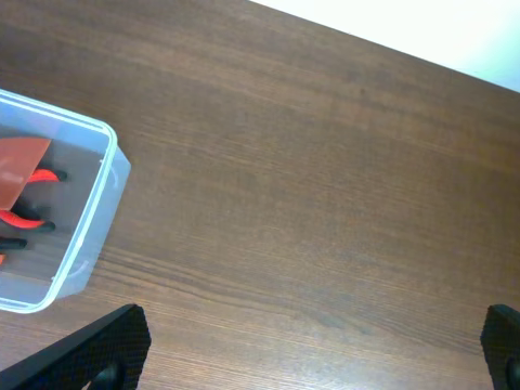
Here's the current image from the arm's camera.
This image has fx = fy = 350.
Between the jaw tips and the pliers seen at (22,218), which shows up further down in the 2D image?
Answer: The jaw tips
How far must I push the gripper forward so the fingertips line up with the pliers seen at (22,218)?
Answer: 0.276 m
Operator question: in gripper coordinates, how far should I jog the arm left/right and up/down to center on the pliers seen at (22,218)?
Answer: Left 0.332 m and down 0.119 m
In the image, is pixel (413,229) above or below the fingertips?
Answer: Above
